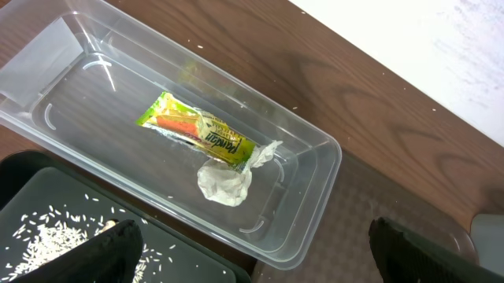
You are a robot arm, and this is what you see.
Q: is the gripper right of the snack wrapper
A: Yep.
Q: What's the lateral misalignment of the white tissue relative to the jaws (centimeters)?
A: Around 3.2 centimetres to the left.
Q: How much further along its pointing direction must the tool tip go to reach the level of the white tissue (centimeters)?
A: Approx. 16.5 centimetres.
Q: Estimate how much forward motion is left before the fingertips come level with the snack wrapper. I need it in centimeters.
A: Something like 21.0 centimetres.
